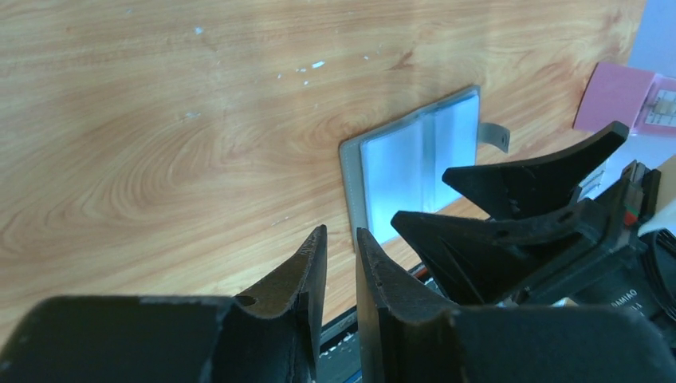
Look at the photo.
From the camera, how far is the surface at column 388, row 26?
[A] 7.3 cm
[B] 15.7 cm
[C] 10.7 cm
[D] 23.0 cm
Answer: [D] 23.0 cm
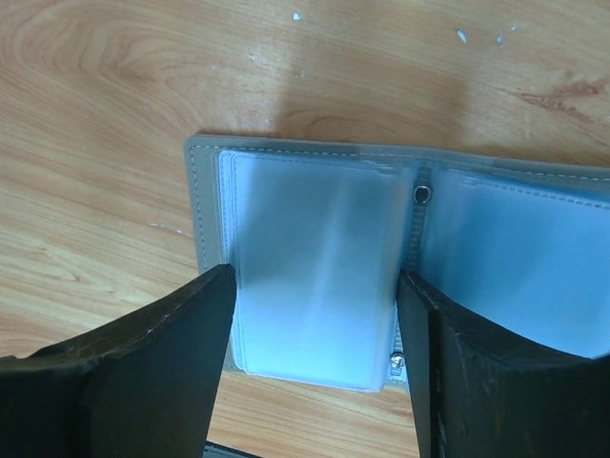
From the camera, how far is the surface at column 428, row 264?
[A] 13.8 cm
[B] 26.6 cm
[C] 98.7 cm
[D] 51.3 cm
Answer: [A] 13.8 cm
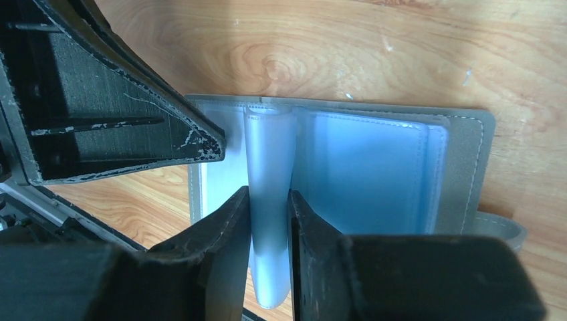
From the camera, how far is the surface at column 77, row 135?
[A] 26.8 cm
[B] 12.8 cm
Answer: [B] 12.8 cm
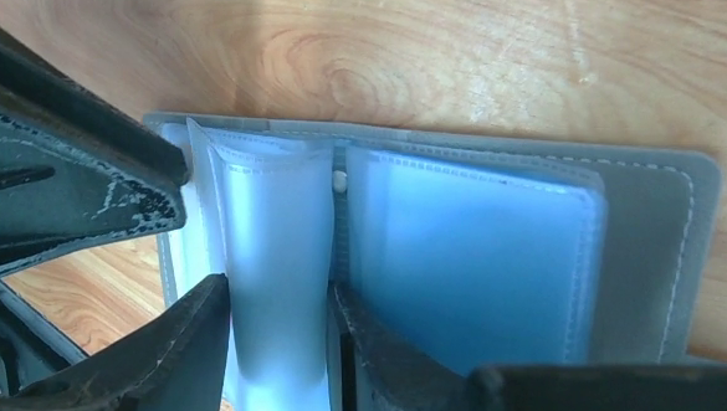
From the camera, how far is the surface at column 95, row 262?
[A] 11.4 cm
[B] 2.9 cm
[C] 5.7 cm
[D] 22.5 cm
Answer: [D] 22.5 cm
